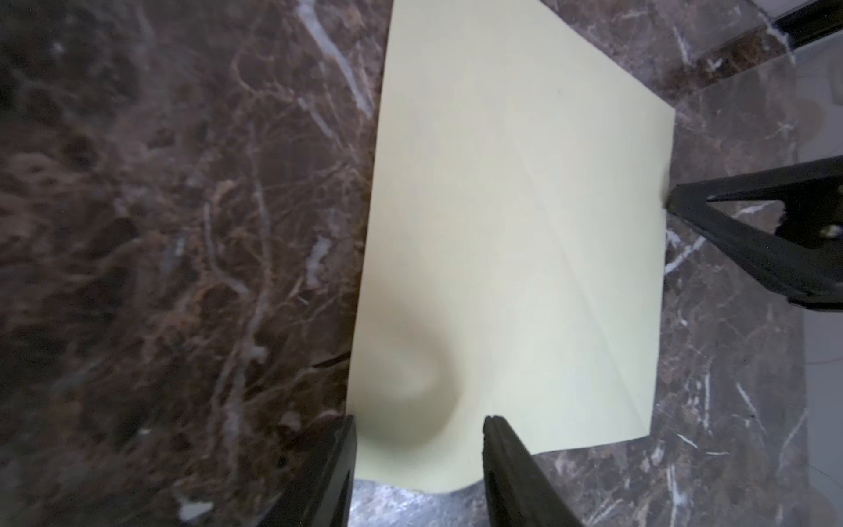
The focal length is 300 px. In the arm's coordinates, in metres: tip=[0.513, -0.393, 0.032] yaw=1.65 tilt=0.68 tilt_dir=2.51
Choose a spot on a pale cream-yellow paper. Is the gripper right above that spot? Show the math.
Pale cream-yellow paper: at (513, 268)
Spot straight below the gripper: (399, 412)
Error right in the picture: about 0.054 m
Error up in the picture: about 0.049 m
Picture right, in the arm's axes = (cos(yaw), sin(yaw)) = (cos(1.65), sin(1.65)) = (-0.079, 0.997)
Picture up, in the arm's axes = (-sin(yaw), cos(yaw)) = (-0.997, -0.079)
Move = error right * picture right + error up * picture up = 0.054 * (-0.079, 0.997) + 0.049 * (-0.997, -0.079) = (-0.053, 0.050) m
Target = tip + move = (0.513, -0.393) + (-0.053, 0.050) = (0.460, -0.343) m
Distance to move = sqrt((-0.053)^2 + 0.050^2) = 0.073 m
Lined up (within 0.02 m)? 0.073 >= 0.02, so no
